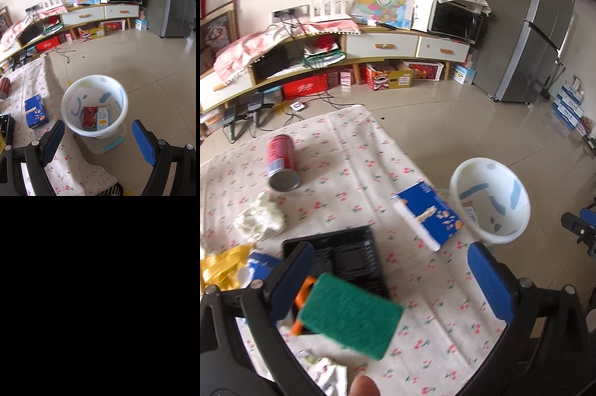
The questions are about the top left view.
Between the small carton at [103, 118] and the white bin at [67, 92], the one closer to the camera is the white bin.
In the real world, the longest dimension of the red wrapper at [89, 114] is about 0.08 m.
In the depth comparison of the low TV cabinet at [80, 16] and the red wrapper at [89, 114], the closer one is the red wrapper.
